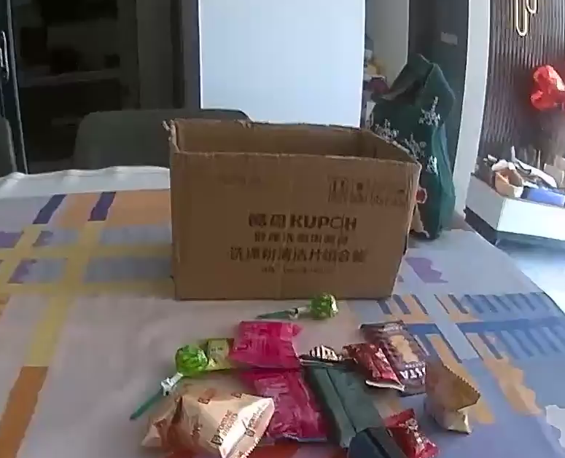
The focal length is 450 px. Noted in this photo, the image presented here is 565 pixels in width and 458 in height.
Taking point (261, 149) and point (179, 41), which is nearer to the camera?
point (261, 149)

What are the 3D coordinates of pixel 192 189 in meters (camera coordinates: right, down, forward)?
(-0.077, -0.034, 0.381)

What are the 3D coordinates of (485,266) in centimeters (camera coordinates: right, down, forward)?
(29.0, 4.0, 58.8)

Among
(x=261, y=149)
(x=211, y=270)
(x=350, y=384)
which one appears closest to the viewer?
(x=350, y=384)

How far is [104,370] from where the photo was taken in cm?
32.3

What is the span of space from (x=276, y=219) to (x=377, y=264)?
11.9 cm

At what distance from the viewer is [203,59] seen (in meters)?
1.50

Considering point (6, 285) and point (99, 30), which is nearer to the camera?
point (6, 285)

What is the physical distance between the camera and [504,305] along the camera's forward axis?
1.632 ft

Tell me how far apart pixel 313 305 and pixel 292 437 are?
16.2 centimetres

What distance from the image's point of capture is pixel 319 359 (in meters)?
0.34

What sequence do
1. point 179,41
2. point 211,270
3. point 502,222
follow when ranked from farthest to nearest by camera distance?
point 502,222
point 179,41
point 211,270

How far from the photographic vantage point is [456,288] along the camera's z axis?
518 mm

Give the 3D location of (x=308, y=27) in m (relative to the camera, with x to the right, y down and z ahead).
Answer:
(0.133, -0.735, 1.530)

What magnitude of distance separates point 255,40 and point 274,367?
141.7cm

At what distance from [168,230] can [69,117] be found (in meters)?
2.98

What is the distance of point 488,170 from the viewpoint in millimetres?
2497

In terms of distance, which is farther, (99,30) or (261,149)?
(99,30)

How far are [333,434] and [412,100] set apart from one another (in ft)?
1.62

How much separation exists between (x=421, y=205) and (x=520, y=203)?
2119 millimetres

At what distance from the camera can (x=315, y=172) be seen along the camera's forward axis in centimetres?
39.5

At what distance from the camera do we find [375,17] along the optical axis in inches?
158.25

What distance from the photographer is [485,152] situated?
8.729 feet
